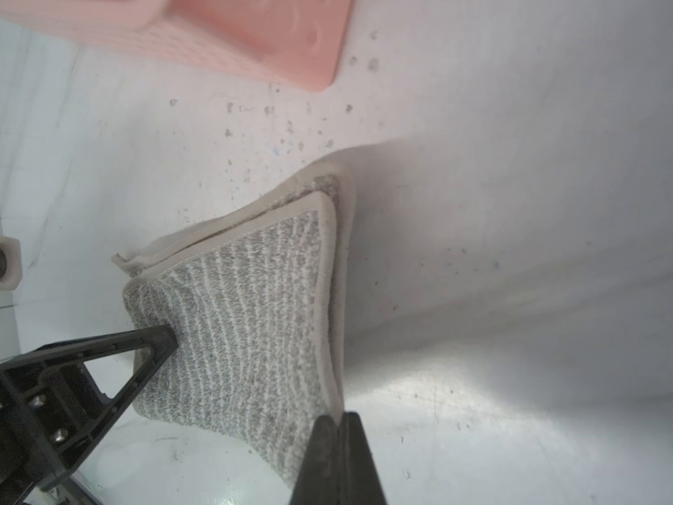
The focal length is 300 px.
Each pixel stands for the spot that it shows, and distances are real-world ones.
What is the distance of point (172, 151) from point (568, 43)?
216 mm

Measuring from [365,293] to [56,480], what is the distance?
178 millimetres

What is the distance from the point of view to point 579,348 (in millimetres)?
98

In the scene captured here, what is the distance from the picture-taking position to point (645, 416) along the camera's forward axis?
3.57 inches

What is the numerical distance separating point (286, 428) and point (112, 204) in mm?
238

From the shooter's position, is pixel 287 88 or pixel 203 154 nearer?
pixel 287 88

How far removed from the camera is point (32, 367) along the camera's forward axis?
0.157 metres

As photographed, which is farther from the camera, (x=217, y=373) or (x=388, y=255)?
(x=217, y=373)

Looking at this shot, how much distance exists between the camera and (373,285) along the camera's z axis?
137 millimetres

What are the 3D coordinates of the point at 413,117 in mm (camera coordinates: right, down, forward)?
(30, -49, 120)

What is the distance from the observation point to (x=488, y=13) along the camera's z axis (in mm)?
103

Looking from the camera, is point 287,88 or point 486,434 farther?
point 287,88

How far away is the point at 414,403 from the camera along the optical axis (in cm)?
13.2

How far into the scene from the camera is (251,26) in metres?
0.095

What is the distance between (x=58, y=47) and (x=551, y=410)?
46.2 centimetres

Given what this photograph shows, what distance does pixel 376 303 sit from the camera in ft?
0.449

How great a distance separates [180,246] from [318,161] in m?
0.112

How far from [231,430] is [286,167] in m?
0.148

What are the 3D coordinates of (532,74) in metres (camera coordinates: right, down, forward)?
(0.064, -0.054, 0.098)

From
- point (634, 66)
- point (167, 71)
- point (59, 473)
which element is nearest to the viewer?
point (634, 66)

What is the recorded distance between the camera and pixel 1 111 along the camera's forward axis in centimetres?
41.9

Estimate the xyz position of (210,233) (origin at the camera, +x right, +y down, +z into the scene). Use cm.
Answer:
(-7.3, -1.0, 17.7)

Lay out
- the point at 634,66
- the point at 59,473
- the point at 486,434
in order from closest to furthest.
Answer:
the point at 634,66 → the point at 486,434 → the point at 59,473
